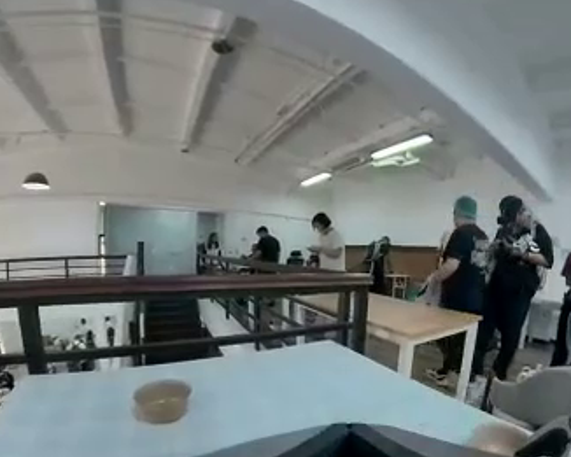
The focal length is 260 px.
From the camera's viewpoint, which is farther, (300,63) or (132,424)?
(300,63)

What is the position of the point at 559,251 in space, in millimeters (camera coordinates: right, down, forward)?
(3767, 77, 2505)

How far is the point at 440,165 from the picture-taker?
456.7 centimetres

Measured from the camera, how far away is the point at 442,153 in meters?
4.571

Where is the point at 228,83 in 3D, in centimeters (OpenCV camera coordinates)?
(-93.8, -228.9, 418.0)

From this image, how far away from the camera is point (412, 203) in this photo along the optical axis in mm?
5135

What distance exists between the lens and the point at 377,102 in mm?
3906

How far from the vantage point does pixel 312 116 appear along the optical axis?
184.46 inches

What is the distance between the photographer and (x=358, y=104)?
13.358ft

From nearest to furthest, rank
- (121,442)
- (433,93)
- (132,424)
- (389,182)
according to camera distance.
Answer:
(121,442), (132,424), (433,93), (389,182)

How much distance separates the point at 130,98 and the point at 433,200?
5.993m

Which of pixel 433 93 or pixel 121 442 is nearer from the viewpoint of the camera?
pixel 121 442

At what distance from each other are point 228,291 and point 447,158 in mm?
5131

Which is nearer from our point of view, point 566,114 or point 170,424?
point 170,424

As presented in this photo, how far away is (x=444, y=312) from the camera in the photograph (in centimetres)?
151.8

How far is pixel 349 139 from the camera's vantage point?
530.4cm

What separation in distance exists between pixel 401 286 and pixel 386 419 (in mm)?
5162

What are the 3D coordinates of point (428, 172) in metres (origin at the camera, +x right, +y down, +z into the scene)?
(2.786, -1.249, 4.913)

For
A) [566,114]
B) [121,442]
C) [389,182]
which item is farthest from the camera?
[389,182]

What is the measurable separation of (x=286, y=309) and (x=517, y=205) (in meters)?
2.356

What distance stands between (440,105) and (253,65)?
9.739ft

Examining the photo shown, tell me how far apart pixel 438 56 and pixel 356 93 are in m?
2.500

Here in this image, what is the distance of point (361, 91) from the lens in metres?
3.737
